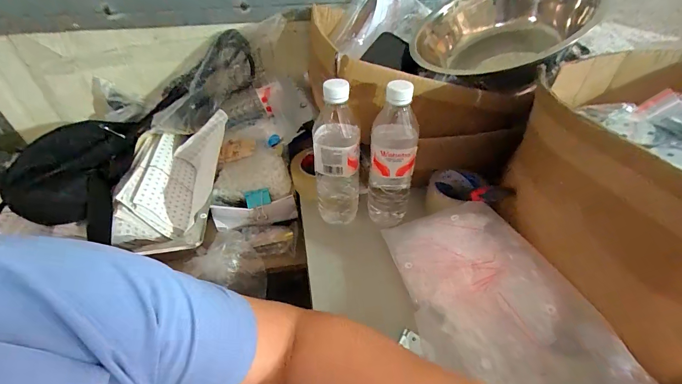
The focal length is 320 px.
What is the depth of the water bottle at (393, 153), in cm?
47.1
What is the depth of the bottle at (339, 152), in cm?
47.1
